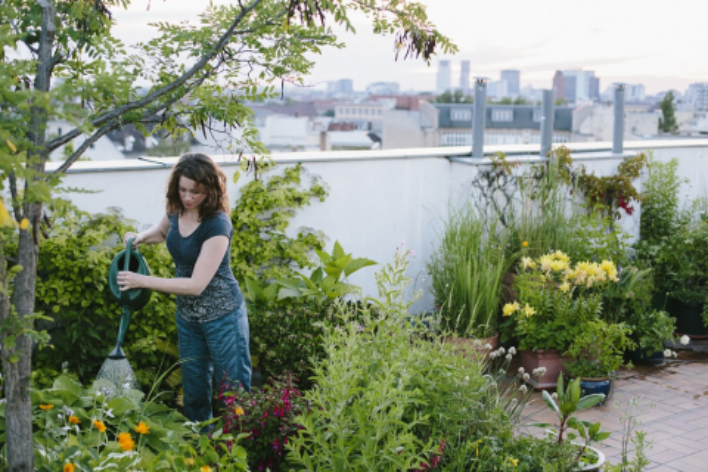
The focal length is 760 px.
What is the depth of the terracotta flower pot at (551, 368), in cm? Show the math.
Endpoints: (521, 365), (564, 365)
True size ≈ 28.7 cm
Apparent size = 564 − 521 = 43 px
Distance = focal length × true size / apparent size = 760 × 28.7 / 43 = 507.3 cm
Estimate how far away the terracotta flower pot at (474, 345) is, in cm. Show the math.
Endpoints: (446, 342), (497, 341)
True size ≈ 35.5 cm
Apparent size = √((497 − 446)² + (342 − 341)²) = 51 px
Distance = focal length × true size / apparent size = 760 × 35.5 / 51 = 529.0 cm
